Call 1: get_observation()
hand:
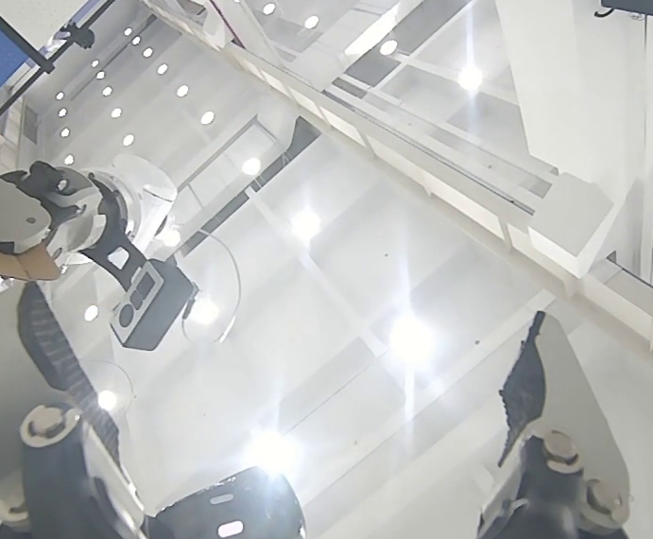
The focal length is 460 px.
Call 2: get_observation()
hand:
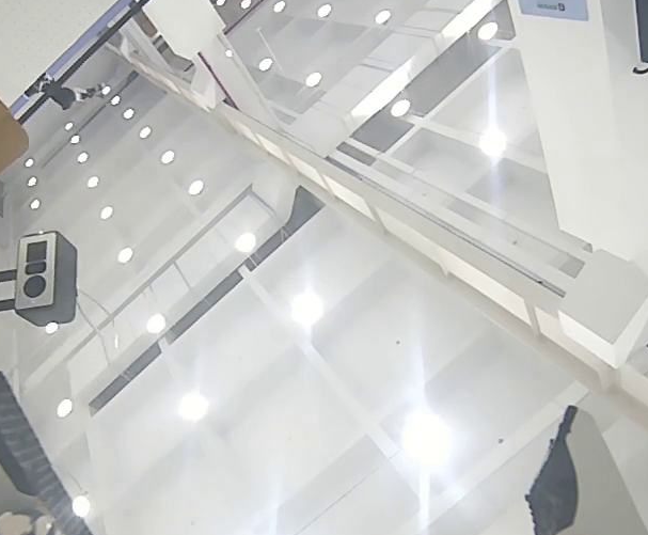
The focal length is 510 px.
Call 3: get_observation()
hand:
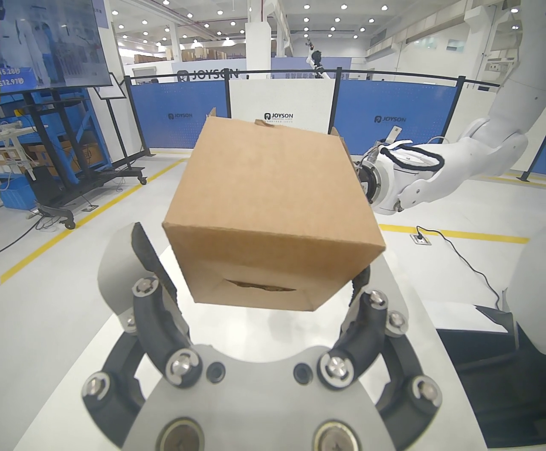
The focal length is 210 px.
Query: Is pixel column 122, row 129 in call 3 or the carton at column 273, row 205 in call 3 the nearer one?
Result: The carton at column 273, row 205 in call 3 is in front.
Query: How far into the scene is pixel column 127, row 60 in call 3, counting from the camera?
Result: I'd estimate 3.50 m.
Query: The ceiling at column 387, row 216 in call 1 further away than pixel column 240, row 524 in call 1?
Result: yes
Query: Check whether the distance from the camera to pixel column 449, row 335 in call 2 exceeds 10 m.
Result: no
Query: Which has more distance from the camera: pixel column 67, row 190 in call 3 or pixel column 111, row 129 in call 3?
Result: Pixel column 111, row 129 in call 3 is further away.
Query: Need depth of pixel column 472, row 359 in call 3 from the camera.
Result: It's 0.57 m away.
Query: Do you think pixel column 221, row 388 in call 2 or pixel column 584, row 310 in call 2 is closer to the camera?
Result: Pixel column 584, row 310 in call 2 is in front.
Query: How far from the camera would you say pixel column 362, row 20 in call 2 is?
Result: Approximately 8.62 m.
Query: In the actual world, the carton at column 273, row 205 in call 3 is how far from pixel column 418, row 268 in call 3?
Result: I get 1.63 m.
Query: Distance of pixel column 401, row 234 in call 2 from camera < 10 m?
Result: yes
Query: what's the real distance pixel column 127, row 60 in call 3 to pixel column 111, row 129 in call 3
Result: Around 2.00 m.
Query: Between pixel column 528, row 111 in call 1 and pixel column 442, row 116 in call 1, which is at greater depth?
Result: Probably pixel column 442, row 116 in call 1.
